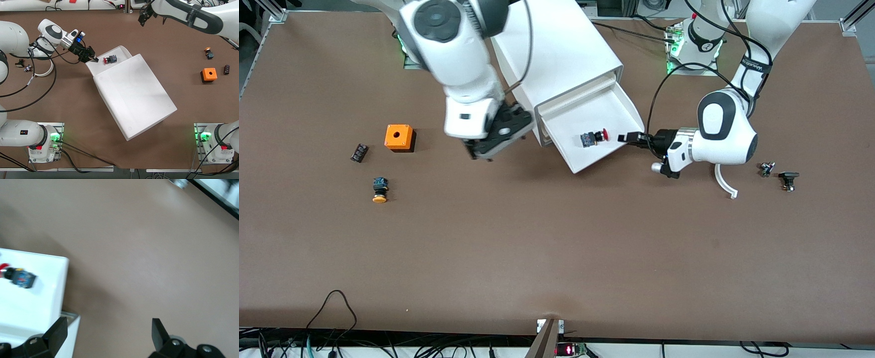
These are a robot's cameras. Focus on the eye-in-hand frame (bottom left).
Question: Relative to my gripper, is the drawer at (37, 298) on the left or the right?
Answer: left

Question: How far must the end effector move forward until its tips are level with the drawer at (37, 298)? No need to be exact.
Answer: about 19 cm

